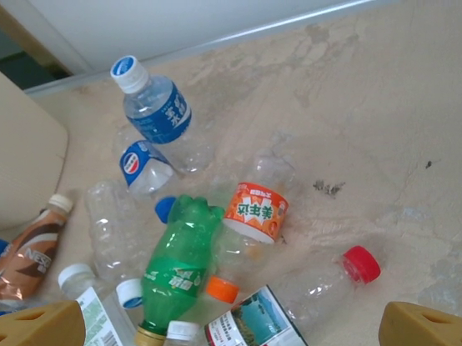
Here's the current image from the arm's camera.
Input: Relative to the Pepsi label at [142, 163], is steering to the right a move toward or away from it?
A: away from
B: toward
Output: A
Input: Pushing the Pepsi label at [142, 163] leftward: does that bring it nearer the image centre?
A: no
B: yes
Output: A
